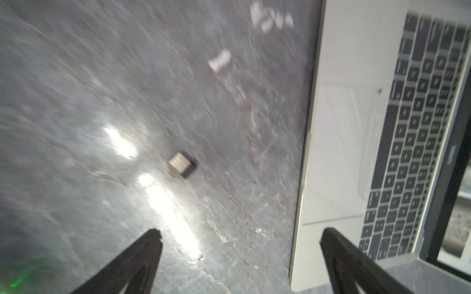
| the laptop horizontal side vs hand | Right |
| TCP advance needed to reach the laptop | 114mm |
| Up/down (gripper camera) from the gripper's centerline to the laptop | Up |
